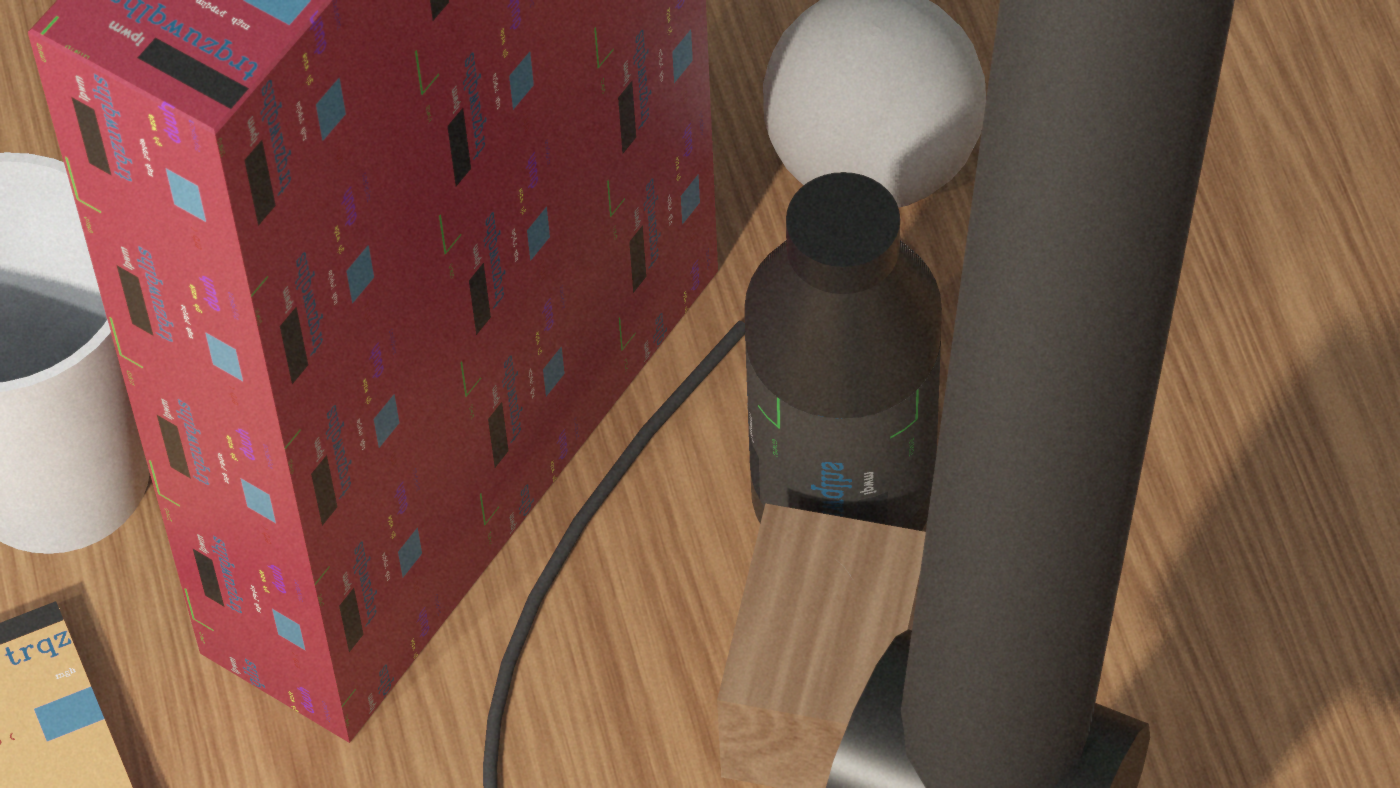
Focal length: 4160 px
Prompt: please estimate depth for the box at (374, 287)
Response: 1033 millimeters

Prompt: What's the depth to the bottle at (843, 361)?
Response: 1107 millimeters

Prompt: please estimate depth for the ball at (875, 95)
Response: 1208 millimeters

